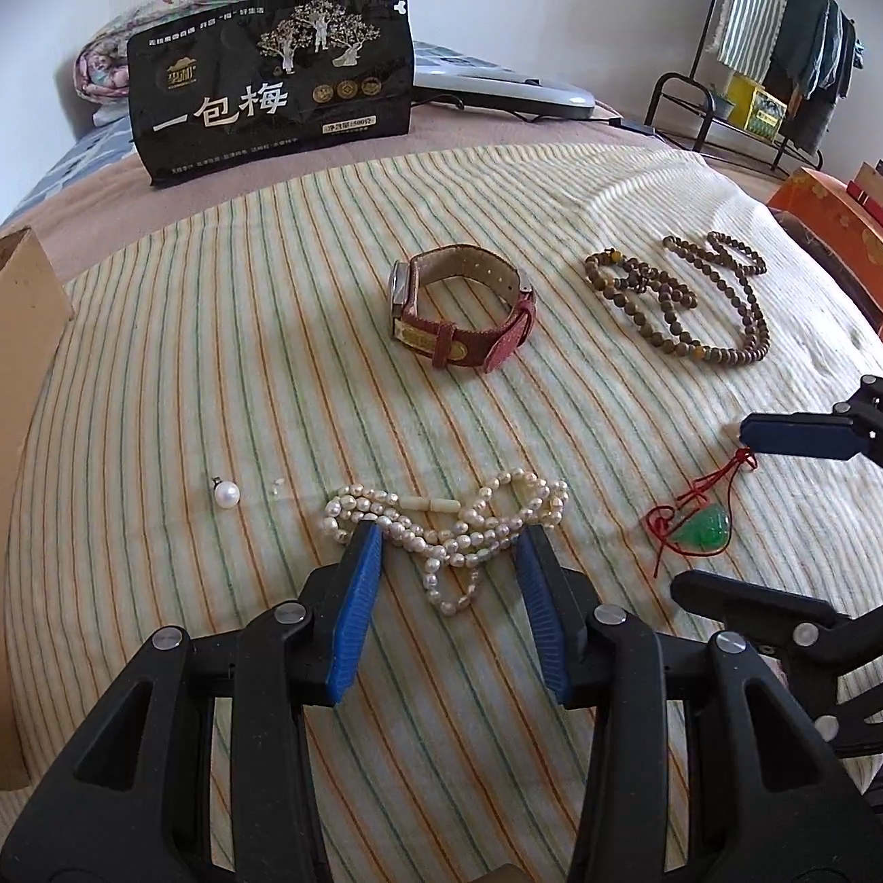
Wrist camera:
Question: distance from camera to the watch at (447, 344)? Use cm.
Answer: The depth is 14.5 cm.

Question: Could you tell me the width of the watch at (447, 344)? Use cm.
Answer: 5.3 cm or so.

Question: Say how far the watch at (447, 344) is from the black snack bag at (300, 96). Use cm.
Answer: Close to 27.9 cm.

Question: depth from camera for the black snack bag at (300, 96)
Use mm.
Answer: Close to 241 mm.

